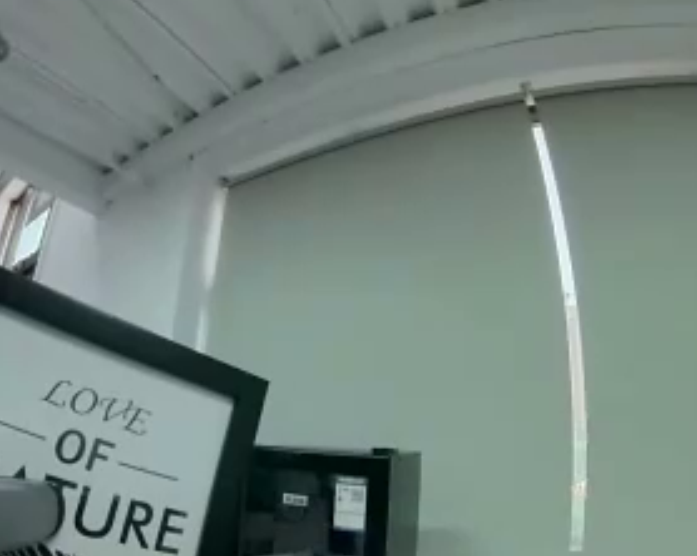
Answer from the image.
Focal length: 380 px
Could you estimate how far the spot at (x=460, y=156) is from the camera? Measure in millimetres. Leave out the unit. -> 1686
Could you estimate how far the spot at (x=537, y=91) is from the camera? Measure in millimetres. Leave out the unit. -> 1622
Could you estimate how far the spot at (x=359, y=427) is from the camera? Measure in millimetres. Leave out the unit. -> 1405
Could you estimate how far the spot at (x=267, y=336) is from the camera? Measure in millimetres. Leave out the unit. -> 1764
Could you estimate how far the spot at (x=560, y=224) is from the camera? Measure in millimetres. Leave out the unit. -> 1387
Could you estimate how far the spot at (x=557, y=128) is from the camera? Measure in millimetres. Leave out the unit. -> 1540
